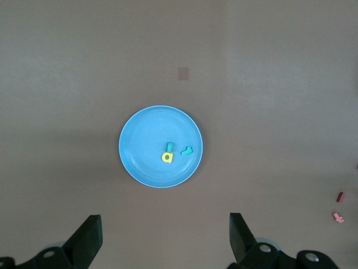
Input: How far does the TCP still need to travel forward to reach the level of the blue plate at x=140, y=152? Use m.
Output: roughly 0.367 m
Input: Quick one: is the blue plate at x=140, y=152 leftward of the tool tip?
Output: yes
